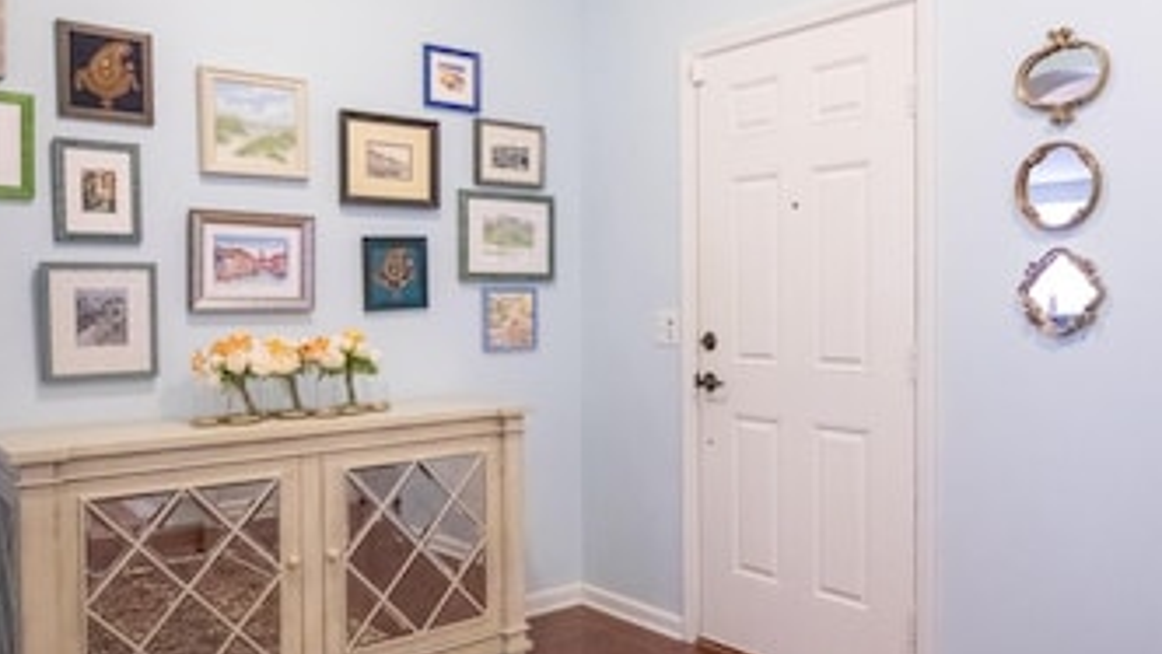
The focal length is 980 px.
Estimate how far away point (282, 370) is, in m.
2.991
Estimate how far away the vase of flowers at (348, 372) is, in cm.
308.8
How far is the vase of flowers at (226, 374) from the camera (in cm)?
287.3
